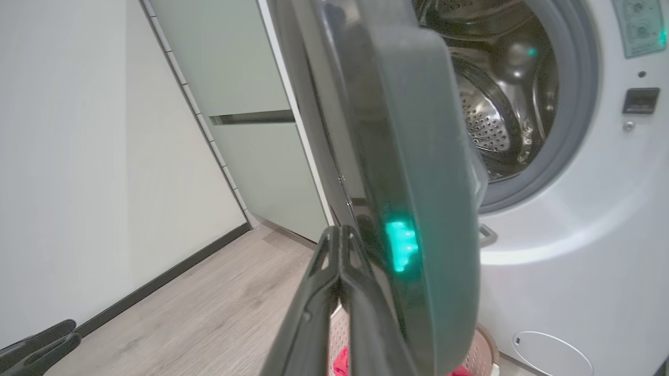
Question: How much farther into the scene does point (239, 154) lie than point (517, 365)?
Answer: 48.9 cm

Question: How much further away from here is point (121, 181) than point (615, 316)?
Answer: 62.5 cm

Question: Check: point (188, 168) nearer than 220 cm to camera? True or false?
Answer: true

